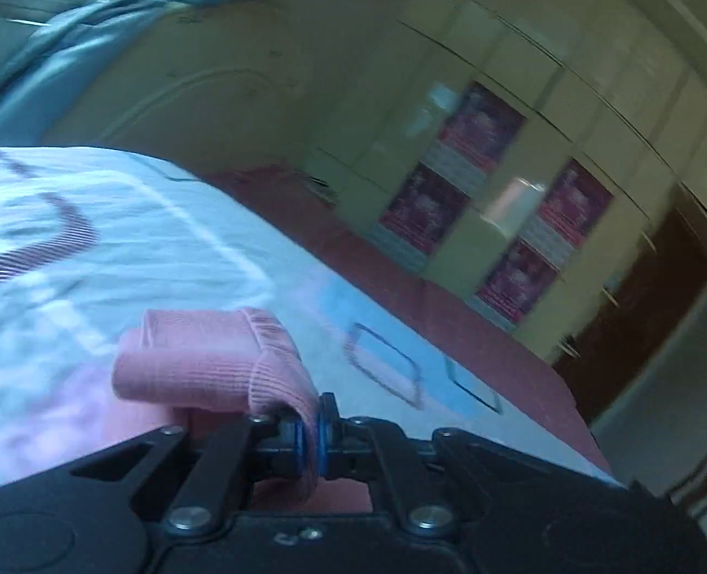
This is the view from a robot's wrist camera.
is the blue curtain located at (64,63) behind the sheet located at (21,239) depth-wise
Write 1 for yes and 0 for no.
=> 1
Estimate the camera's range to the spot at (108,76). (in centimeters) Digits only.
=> 59.9
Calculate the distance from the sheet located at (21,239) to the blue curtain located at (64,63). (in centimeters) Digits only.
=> 46.4
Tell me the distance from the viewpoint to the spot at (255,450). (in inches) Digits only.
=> 3.7
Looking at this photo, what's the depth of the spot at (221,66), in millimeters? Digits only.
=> 939
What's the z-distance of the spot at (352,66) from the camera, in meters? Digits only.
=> 2.076
